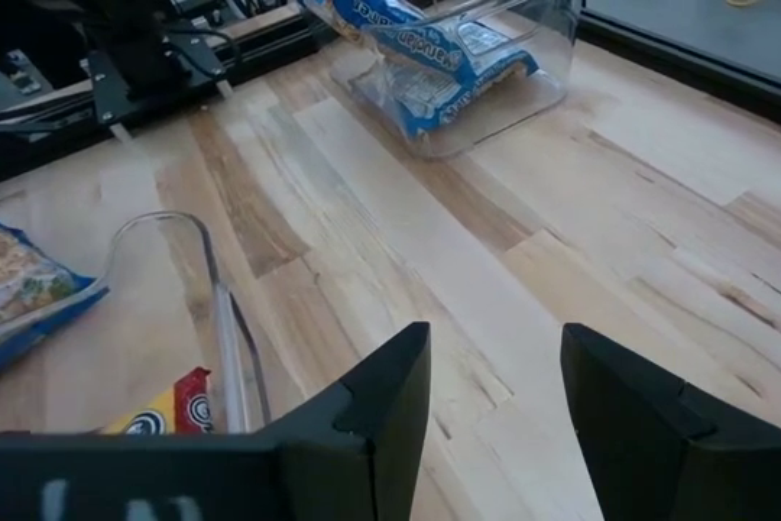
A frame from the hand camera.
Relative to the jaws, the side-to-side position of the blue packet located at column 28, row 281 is 27.7 cm left.
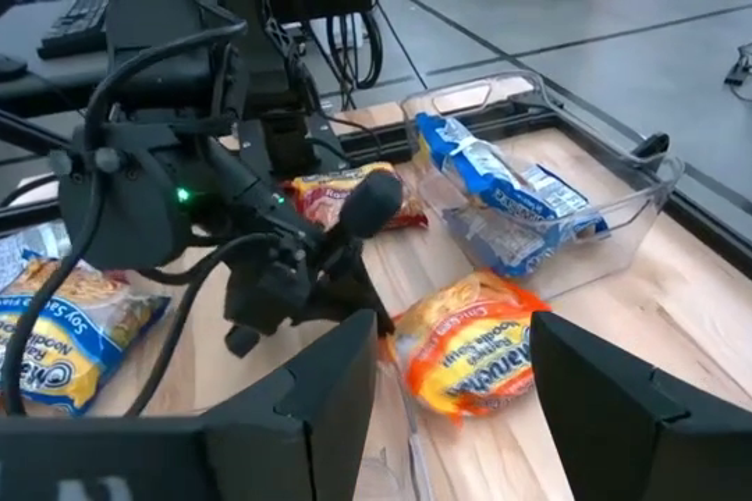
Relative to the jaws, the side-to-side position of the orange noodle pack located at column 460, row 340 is 2.4 cm right.
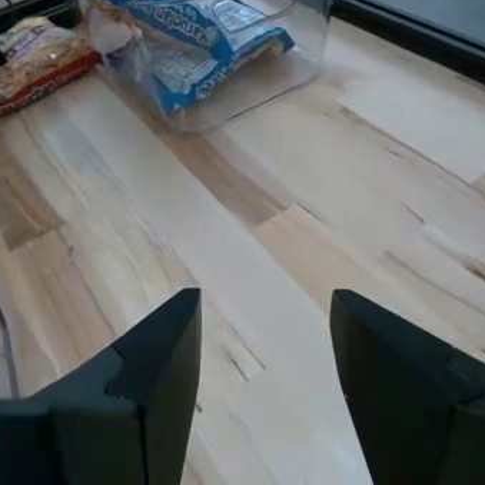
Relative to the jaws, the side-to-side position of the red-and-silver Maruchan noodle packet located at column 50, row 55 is 16.3 cm left.
